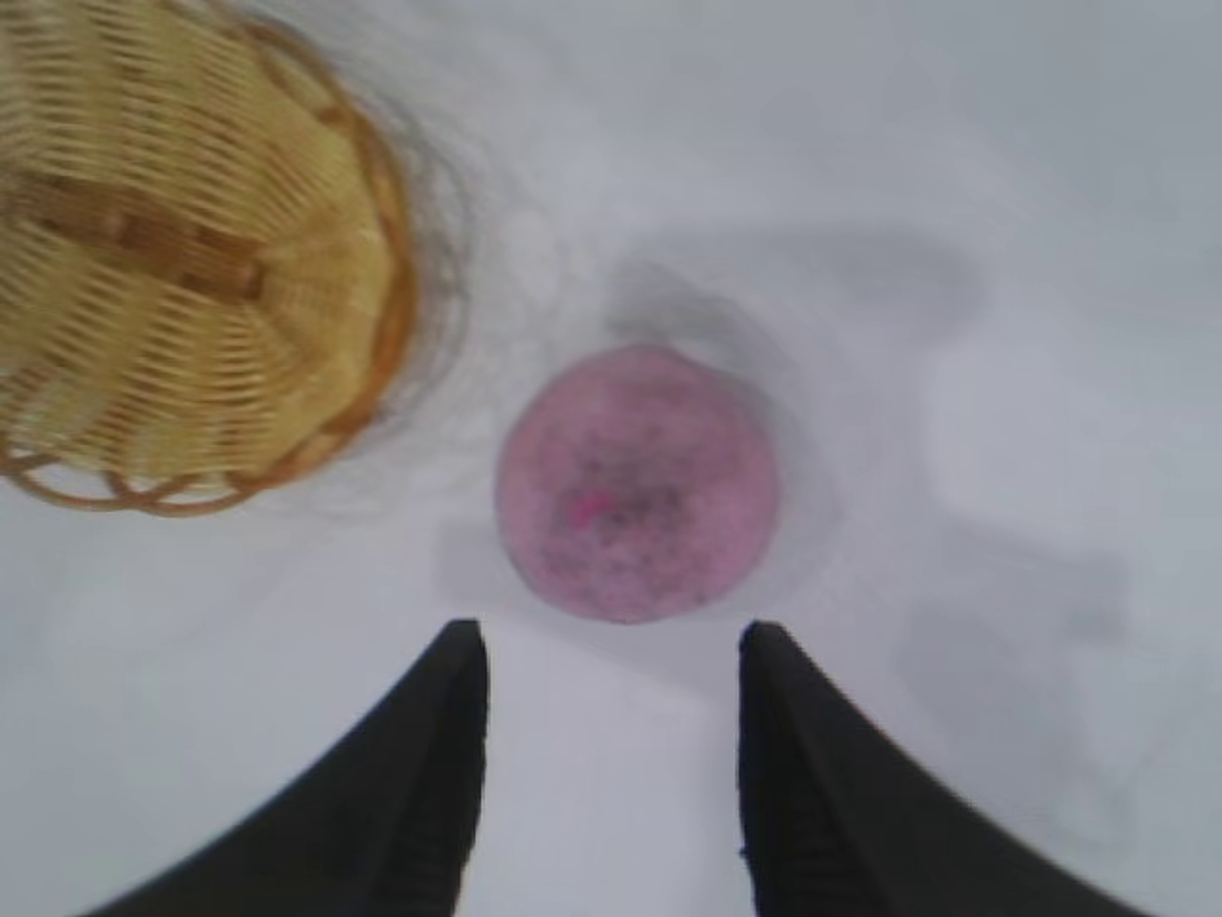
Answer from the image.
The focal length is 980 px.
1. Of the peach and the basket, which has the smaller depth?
peach
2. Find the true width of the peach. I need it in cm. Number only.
6.1
